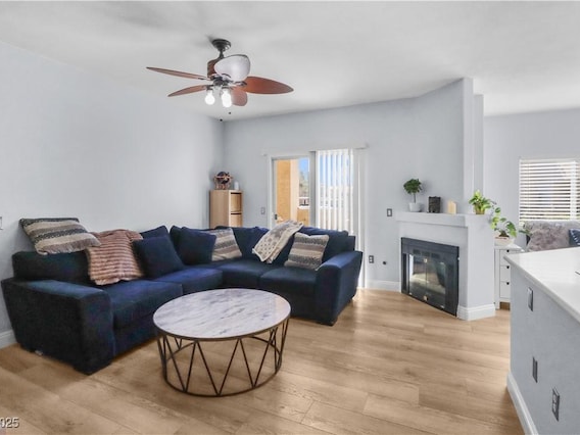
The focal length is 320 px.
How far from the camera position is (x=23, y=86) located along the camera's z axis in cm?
288

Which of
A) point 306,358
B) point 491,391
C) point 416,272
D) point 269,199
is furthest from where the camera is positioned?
point 269,199

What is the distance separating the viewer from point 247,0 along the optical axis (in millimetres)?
2141

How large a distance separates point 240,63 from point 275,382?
2.25m

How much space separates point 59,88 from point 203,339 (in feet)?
9.71

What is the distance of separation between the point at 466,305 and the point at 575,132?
3396 mm

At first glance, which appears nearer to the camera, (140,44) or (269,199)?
(140,44)

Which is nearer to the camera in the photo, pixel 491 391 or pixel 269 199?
pixel 491 391

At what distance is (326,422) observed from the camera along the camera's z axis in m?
1.85

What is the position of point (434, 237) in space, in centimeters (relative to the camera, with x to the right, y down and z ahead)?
(178, 25, 392)

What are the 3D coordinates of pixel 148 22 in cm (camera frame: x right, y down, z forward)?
(-108, -149, 242)

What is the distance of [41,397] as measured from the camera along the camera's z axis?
2065 mm

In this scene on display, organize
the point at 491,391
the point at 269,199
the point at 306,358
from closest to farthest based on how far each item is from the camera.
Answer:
the point at 491,391 → the point at 306,358 → the point at 269,199

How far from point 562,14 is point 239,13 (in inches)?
92.5

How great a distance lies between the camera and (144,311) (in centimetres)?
275

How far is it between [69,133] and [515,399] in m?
4.34

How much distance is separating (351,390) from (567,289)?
140cm

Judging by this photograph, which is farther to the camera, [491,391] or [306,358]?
[306,358]

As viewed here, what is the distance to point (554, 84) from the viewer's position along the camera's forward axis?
3.73 metres

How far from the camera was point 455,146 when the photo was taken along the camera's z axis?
12.2ft

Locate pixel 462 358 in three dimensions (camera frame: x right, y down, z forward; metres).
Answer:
(1.40, 1.15, 2.60)

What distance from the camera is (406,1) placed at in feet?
7.10

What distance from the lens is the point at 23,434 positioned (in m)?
1.74
